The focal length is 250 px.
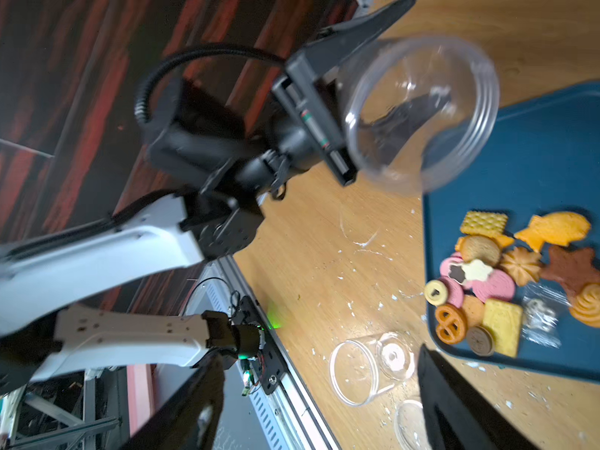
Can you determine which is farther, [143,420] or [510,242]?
[143,420]

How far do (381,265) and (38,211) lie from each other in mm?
644

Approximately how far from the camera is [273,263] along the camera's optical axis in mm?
591

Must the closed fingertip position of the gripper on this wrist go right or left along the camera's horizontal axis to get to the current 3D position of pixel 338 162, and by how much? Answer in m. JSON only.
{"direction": "right", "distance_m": 0.026}

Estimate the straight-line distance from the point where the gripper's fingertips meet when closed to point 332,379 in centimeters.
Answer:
38.7

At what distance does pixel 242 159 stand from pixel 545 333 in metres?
0.364

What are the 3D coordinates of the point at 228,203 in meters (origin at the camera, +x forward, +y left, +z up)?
(0.260, 0.070, 0.020)

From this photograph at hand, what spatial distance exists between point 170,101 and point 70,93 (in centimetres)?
41.0

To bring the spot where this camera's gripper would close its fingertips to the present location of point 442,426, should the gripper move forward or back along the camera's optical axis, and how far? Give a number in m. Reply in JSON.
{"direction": "back", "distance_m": 0.017}

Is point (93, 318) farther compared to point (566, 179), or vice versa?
point (93, 318)

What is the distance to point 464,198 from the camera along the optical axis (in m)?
0.344

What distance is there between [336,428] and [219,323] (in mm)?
261

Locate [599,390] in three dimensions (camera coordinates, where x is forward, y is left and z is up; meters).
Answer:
(0.227, -0.295, -0.152)

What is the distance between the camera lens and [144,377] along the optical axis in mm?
821

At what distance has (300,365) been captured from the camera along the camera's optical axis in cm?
47.8

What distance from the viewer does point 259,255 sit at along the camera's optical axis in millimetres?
632

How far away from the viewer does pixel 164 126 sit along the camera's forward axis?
195 millimetres

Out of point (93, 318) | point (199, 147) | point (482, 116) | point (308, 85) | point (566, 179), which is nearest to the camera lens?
point (482, 116)

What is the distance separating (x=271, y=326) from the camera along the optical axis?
552 mm

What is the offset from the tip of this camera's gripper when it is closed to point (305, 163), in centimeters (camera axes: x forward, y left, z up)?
(14.0, 0.2, 10.4)

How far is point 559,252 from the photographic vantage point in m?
0.254

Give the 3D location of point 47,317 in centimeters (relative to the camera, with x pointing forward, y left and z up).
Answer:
(29.5, 27.2, -9.3)

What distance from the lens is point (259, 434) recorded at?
499mm

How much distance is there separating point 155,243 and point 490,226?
381 mm

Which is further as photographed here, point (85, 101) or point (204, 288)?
point (204, 288)

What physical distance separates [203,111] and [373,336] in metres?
0.367

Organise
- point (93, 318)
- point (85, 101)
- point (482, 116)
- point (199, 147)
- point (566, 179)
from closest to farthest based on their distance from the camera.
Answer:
point (482, 116)
point (199, 147)
point (566, 179)
point (93, 318)
point (85, 101)
